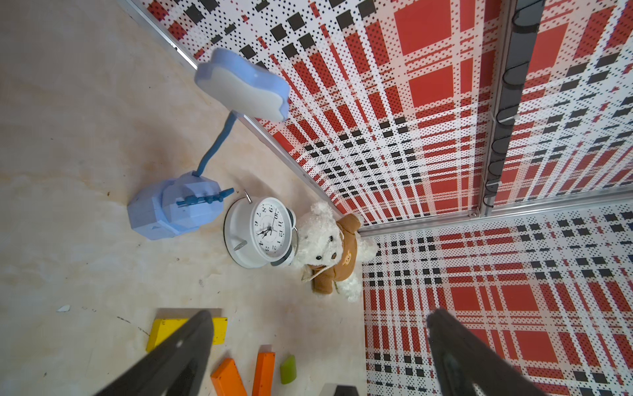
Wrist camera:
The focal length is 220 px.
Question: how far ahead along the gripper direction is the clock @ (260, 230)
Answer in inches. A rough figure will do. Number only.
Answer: 9

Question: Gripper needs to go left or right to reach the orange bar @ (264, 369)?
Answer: left

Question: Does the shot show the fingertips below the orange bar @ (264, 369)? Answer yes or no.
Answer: no

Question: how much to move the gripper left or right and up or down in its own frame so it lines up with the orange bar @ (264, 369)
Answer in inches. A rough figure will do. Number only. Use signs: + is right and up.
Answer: (-3, -12)

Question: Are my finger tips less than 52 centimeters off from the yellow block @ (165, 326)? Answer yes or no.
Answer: yes

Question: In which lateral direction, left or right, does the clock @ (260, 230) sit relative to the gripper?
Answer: left

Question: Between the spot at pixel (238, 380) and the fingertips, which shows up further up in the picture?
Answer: the fingertips

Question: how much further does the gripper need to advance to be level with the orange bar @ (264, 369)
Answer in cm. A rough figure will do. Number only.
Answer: 14

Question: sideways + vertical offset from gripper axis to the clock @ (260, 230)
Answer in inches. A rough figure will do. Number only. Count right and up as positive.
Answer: (-4, -5)

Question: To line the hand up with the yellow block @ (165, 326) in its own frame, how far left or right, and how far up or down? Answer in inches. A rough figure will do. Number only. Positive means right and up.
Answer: (-7, -6)

